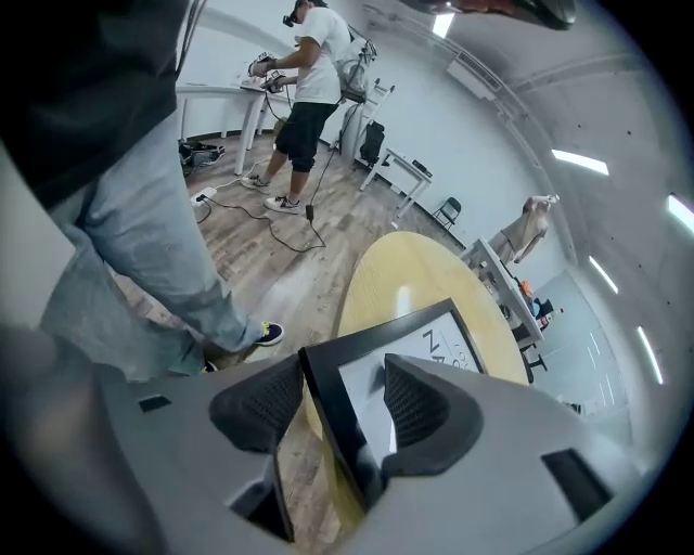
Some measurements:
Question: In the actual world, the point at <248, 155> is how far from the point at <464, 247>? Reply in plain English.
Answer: About 525 centimetres.

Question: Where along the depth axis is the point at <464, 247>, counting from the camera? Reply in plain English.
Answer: It's about 403 centimetres away.

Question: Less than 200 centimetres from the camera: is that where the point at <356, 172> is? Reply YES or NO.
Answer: NO

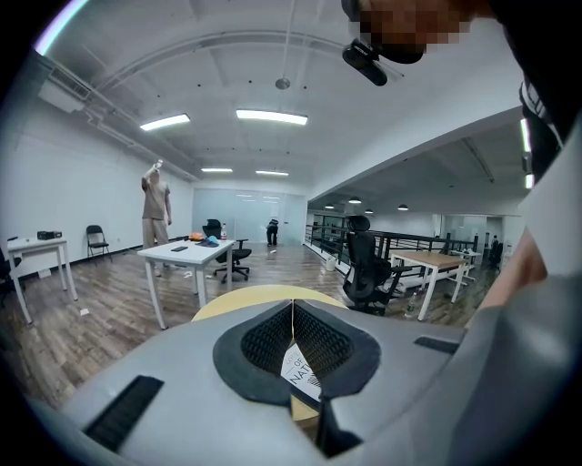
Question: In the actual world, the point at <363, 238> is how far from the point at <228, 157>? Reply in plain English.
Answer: About 606 centimetres.

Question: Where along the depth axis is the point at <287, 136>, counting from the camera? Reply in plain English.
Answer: It's about 373 centimetres away.

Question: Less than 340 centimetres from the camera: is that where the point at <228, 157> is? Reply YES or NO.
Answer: NO

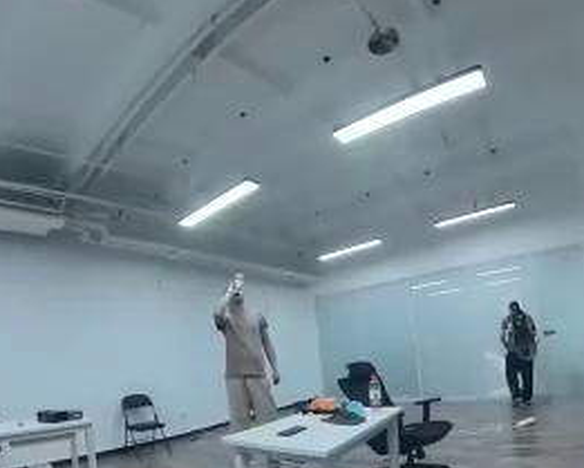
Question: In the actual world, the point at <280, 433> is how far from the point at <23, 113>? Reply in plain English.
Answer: About 341 centimetres.

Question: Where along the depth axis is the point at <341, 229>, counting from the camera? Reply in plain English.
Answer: It's about 722 centimetres away.

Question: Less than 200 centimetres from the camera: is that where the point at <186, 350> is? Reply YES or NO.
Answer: NO

